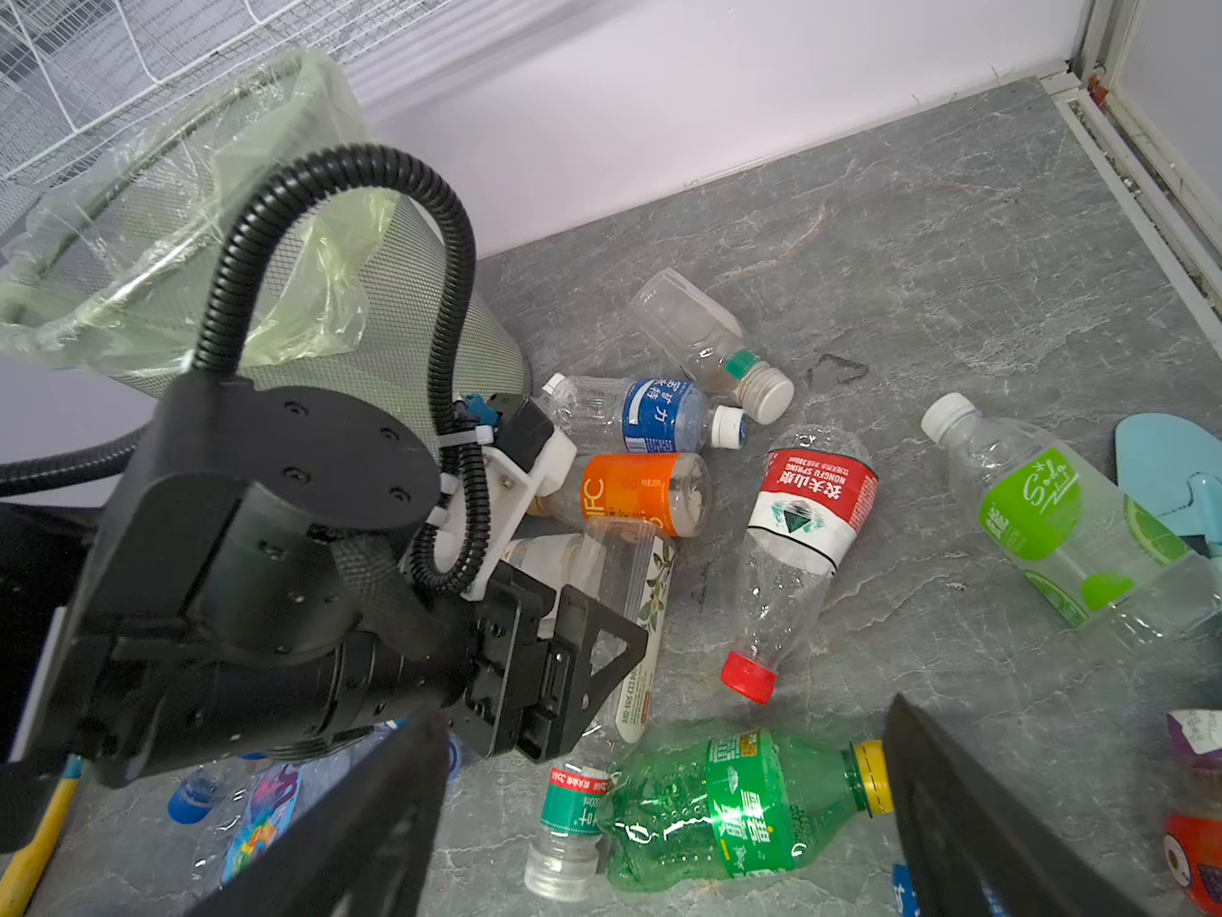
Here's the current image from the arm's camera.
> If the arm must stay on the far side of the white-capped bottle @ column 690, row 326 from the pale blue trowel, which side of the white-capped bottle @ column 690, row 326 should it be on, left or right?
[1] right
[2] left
[2]
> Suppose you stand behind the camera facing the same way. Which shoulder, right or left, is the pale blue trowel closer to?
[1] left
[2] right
[2]
